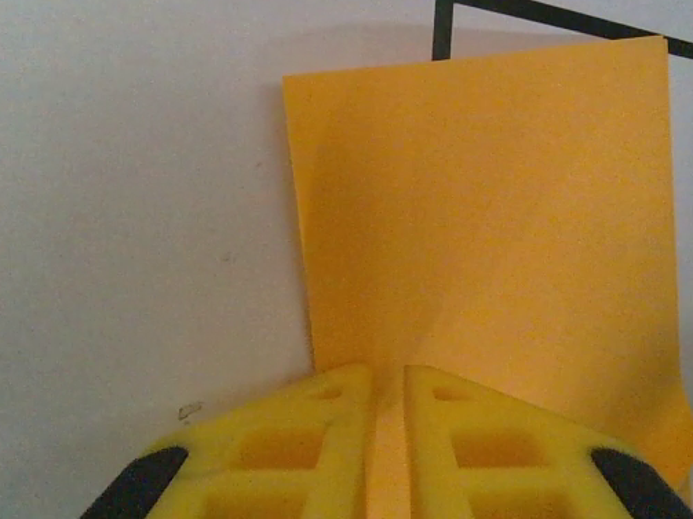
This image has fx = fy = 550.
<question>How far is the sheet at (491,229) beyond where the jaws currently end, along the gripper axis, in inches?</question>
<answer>0.8 inches</answer>
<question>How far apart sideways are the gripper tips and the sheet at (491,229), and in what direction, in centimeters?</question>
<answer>2.0 centimeters right</answer>
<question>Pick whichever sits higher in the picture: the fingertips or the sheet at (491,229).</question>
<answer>the sheet at (491,229)</answer>
